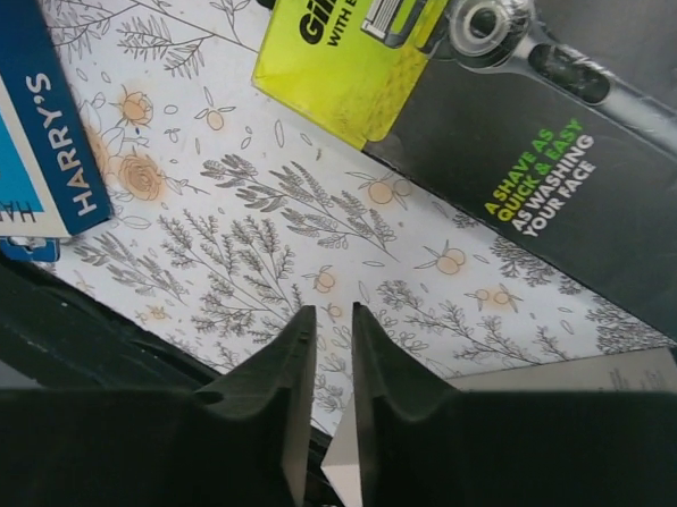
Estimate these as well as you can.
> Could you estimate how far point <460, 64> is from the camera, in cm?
12.7 cm
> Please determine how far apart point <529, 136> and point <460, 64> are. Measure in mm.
29 mm
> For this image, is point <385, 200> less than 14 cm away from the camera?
no
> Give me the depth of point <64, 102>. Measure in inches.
9.2 in
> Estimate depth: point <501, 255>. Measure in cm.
20.4 cm
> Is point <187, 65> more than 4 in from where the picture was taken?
yes
